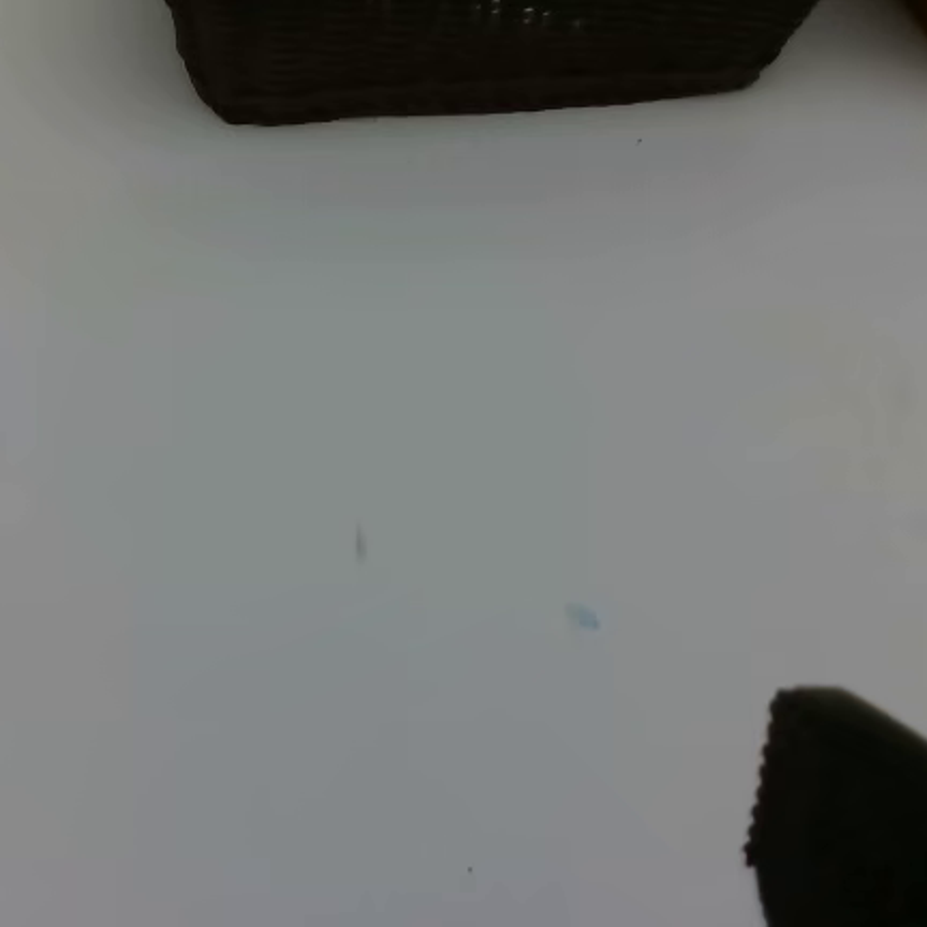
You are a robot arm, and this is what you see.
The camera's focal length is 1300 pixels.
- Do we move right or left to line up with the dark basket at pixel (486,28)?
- Right
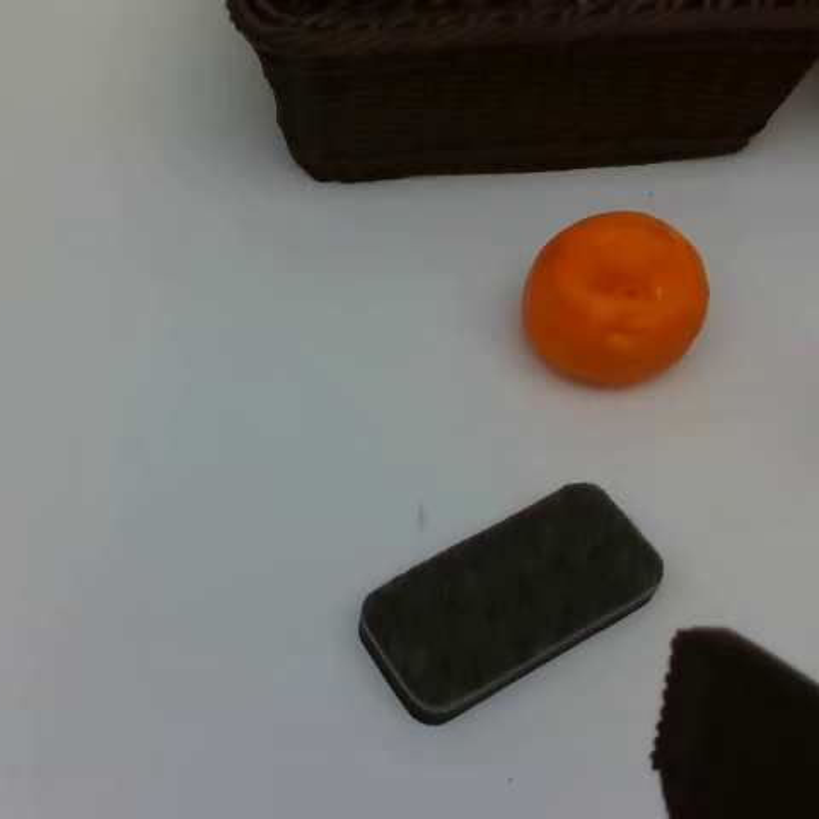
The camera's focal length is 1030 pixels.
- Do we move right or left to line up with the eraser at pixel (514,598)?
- Right
